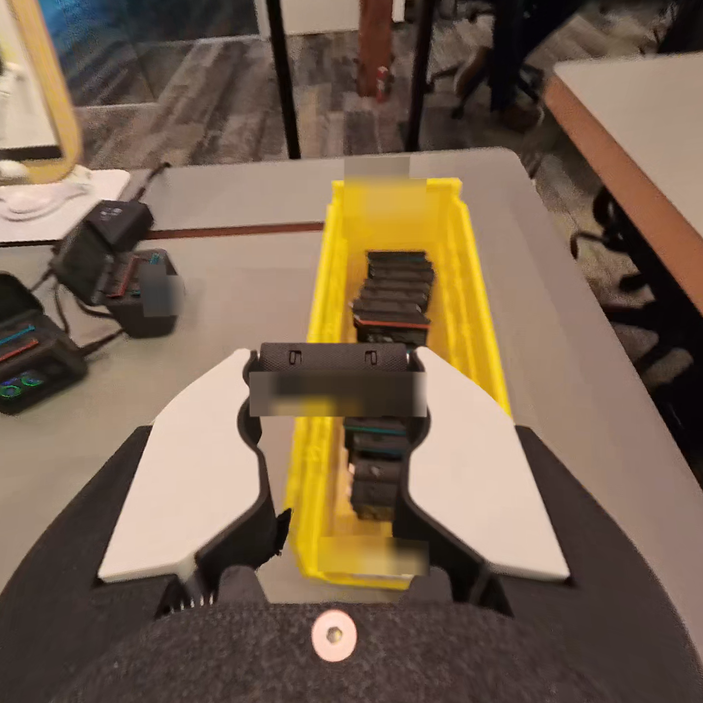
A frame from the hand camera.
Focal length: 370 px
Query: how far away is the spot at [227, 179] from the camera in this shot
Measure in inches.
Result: 21.2
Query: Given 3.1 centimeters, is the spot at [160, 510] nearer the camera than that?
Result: no
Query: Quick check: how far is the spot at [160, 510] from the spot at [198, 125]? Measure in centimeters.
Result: 274.9
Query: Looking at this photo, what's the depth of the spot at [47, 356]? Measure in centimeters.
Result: 29.4
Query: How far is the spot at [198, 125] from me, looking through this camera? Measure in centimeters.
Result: 227.6
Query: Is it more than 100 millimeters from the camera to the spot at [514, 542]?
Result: no
